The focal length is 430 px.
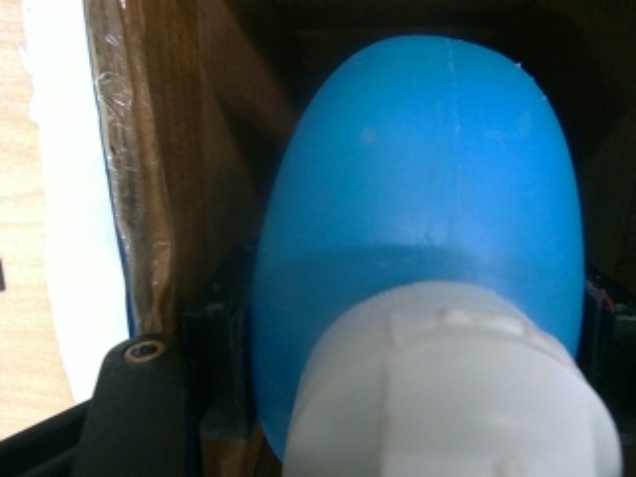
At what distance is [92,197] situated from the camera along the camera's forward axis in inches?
9.81

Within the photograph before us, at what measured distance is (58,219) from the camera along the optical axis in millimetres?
256

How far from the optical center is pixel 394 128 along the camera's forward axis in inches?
2.75

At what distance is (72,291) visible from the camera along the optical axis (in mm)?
266

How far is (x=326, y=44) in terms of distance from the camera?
200 millimetres

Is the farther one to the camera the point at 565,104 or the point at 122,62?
the point at 565,104

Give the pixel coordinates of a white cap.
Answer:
[448,388]

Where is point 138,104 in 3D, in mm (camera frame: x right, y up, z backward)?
(-26, 20, -65)

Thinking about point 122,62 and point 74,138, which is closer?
point 122,62

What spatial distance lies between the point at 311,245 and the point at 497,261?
0.102 feet

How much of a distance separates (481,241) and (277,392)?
0.045 metres

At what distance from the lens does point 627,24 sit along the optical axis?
95 millimetres

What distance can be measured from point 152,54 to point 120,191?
0.85 inches

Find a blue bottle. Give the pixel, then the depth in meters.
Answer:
(418, 169), 0.069 meters

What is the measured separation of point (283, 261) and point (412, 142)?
0.097 ft

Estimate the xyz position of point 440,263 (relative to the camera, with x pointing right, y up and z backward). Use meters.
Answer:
(0.020, -0.004, -0.068)

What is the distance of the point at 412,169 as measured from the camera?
0.069m

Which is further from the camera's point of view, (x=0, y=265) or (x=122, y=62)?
(x=0, y=265)

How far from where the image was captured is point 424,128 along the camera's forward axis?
69 millimetres
